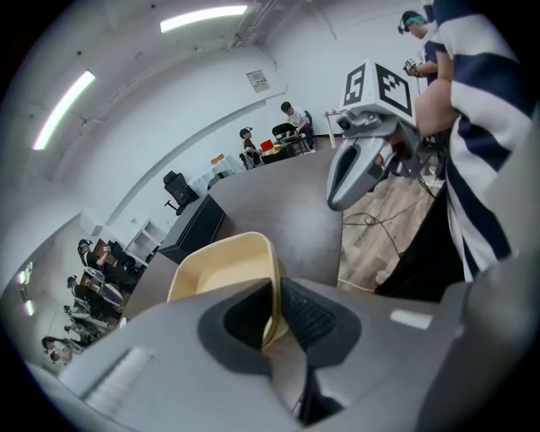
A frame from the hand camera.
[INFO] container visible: Y
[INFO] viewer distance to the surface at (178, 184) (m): 2.30
